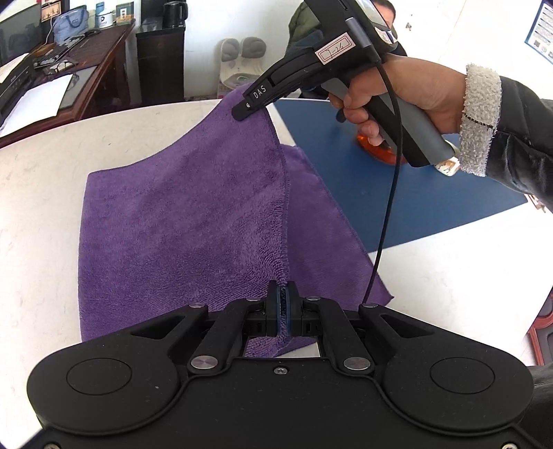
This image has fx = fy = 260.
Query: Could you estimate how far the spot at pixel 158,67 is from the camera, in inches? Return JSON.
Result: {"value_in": 50.9}
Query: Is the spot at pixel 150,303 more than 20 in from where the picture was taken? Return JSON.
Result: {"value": false}
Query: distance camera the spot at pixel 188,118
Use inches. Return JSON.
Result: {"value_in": 17.0}
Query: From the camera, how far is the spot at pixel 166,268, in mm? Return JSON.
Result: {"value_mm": 259}
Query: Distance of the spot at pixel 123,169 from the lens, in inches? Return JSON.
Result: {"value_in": 13.0}
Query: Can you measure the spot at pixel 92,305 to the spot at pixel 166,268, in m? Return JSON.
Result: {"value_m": 0.101}
